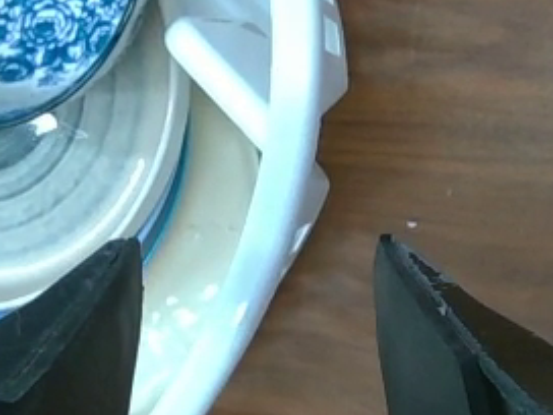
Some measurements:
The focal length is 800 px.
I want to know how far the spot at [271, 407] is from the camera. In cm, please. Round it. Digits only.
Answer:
38
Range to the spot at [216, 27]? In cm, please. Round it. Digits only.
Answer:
28
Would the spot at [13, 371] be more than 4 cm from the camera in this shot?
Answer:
yes
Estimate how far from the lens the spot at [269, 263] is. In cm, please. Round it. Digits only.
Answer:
20
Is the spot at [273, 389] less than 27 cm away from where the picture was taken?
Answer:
no
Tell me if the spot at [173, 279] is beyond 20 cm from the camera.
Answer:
yes
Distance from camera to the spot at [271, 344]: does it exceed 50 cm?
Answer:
no
